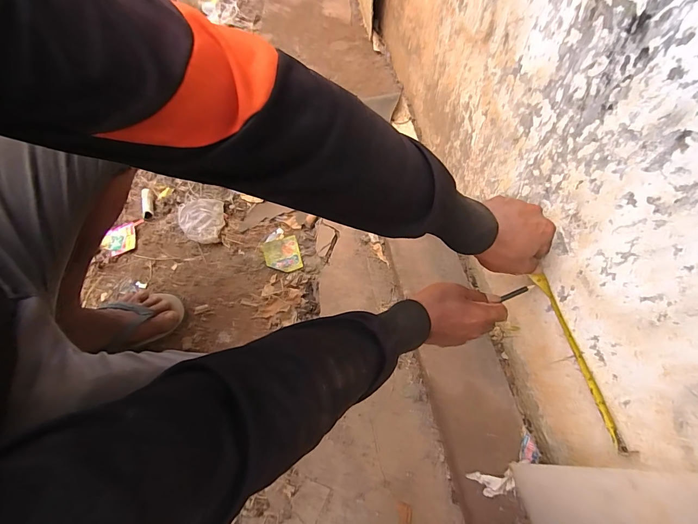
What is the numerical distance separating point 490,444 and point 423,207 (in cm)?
38.3

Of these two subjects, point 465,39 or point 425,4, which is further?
point 425,4

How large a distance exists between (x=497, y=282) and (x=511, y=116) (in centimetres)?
26.9

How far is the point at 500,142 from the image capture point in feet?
1.643

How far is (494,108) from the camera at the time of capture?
0.501 m

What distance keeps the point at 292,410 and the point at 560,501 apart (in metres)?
0.368

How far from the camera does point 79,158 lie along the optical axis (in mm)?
434

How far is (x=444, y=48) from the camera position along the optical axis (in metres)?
0.629

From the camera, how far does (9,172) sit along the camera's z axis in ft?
1.339

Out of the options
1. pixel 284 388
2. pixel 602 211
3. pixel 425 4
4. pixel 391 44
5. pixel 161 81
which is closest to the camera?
pixel 161 81

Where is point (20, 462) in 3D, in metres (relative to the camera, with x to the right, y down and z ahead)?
(-0.157, 0.095, 0.169)

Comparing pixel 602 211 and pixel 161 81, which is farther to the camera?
pixel 602 211

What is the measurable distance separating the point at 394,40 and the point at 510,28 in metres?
0.541

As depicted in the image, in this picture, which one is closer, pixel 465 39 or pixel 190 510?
pixel 190 510

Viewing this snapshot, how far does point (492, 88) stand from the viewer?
0.495m

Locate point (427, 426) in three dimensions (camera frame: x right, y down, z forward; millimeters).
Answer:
(125, 264, 569)

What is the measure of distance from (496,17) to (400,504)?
27.19 inches

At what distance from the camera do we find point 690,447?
0.298 metres

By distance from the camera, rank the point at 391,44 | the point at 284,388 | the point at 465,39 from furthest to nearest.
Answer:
1. the point at 391,44
2. the point at 465,39
3. the point at 284,388

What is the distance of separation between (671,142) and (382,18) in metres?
0.909

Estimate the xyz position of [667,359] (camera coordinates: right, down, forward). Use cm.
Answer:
(27.5, 8.4, 30.5)

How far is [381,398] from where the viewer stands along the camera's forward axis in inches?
22.95

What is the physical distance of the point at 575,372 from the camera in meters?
0.428
